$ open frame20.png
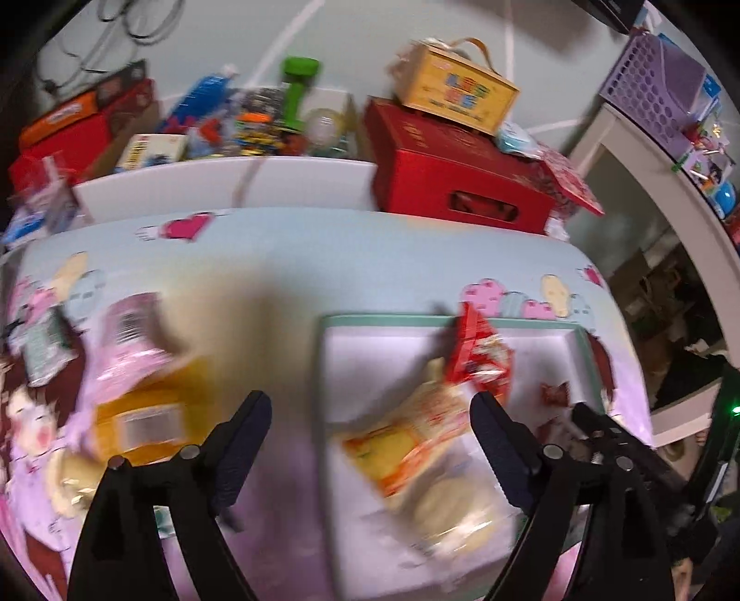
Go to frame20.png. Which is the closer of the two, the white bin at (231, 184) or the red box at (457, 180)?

the white bin

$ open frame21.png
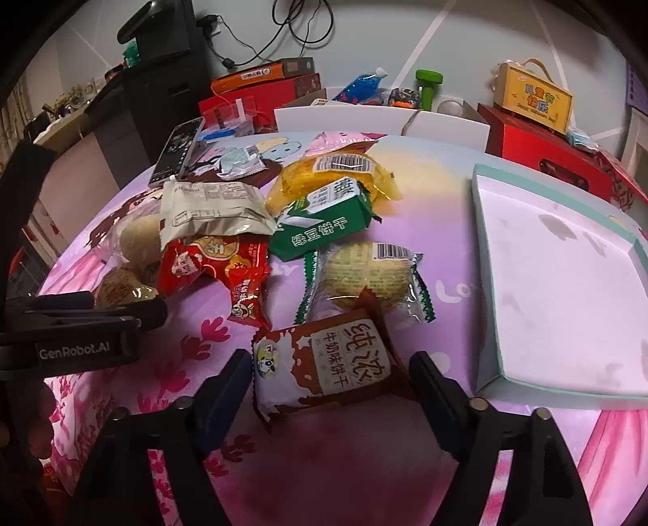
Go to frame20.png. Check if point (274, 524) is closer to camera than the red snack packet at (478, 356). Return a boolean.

true

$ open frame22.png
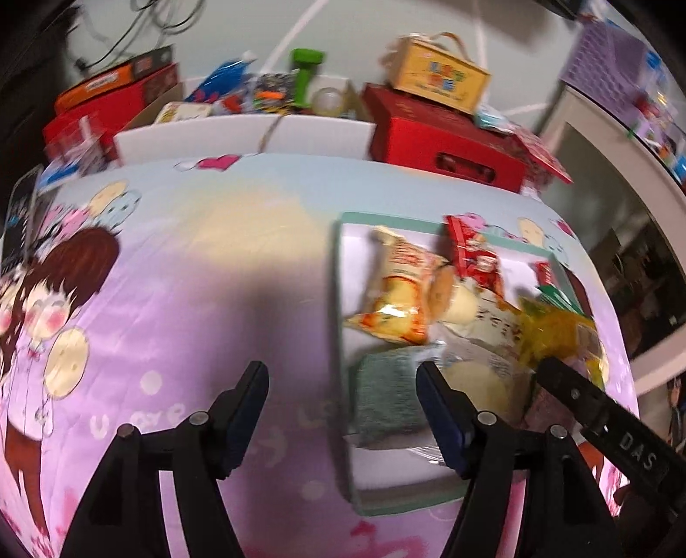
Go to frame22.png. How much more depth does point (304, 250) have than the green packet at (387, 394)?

4.0 inches

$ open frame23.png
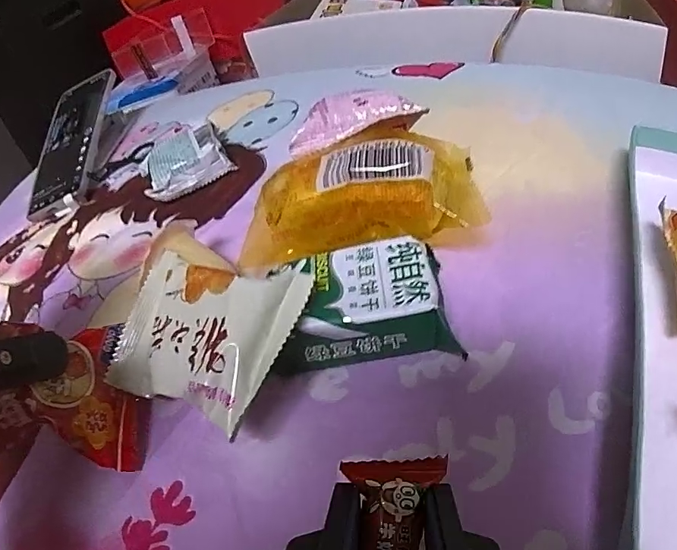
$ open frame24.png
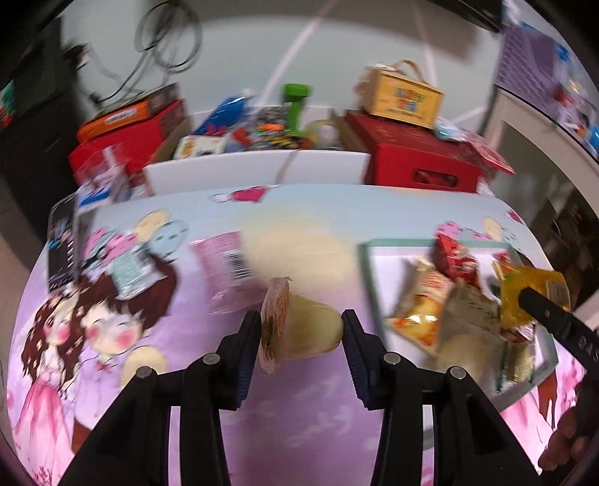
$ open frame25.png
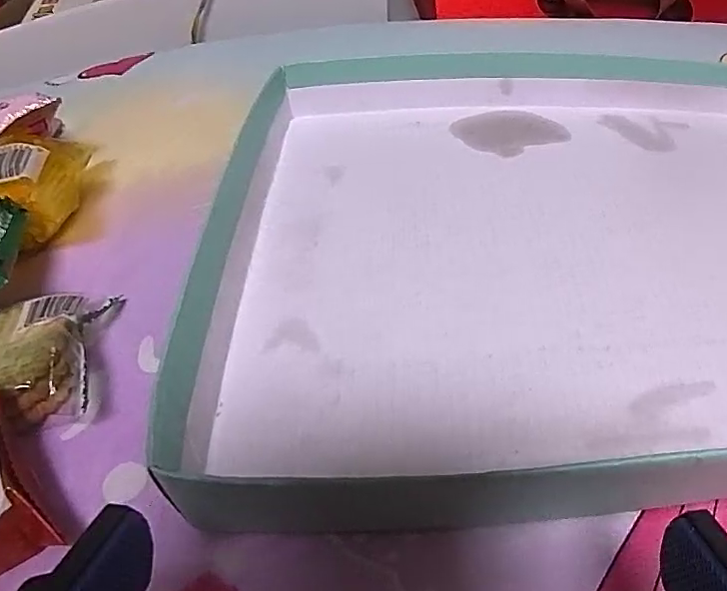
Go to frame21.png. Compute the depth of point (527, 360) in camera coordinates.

4.3 inches

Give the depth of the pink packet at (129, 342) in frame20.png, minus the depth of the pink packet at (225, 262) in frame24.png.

-3.4 inches

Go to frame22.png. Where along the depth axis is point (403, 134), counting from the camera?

15.2 inches

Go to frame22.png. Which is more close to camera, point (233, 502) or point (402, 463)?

point (233, 502)

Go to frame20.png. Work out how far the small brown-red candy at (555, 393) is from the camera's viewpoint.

9.3 inches

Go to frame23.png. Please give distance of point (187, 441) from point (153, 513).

1.3 inches

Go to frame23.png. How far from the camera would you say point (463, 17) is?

14.3 inches

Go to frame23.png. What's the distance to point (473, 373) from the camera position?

6.5 inches

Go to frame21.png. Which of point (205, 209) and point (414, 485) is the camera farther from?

point (205, 209)

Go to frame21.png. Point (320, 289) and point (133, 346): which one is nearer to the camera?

point (133, 346)

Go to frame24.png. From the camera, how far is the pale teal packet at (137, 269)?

8.5 inches

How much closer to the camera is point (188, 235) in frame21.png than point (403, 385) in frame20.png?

3.3 inches

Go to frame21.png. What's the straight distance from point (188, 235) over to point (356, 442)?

5.9 inches

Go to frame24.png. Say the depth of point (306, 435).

6.0 inches

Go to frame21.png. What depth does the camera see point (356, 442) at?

4.0 inches

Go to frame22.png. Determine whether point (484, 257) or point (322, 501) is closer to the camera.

point (322, 501)

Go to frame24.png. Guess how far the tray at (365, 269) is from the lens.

10.4 inches

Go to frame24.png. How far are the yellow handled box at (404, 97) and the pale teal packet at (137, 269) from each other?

26.2 inches

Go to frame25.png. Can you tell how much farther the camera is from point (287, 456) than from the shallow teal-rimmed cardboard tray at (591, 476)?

1.4 inches

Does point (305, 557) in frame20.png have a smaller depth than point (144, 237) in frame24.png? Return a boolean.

true

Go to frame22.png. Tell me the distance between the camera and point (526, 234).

12.8 inches

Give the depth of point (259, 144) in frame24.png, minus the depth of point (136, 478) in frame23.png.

11.8 inches

